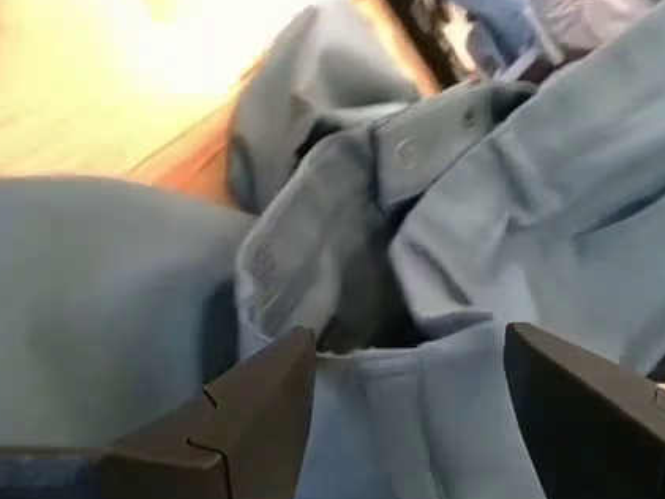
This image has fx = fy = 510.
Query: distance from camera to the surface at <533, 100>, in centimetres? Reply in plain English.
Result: About 25.5 centimetres.
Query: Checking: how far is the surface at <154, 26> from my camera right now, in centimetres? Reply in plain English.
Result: The depth is 26.3 centimetres.
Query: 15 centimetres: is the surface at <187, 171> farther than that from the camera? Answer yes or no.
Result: yes
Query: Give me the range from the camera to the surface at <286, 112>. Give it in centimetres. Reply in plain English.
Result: Estimated at 25.6 centimetres.
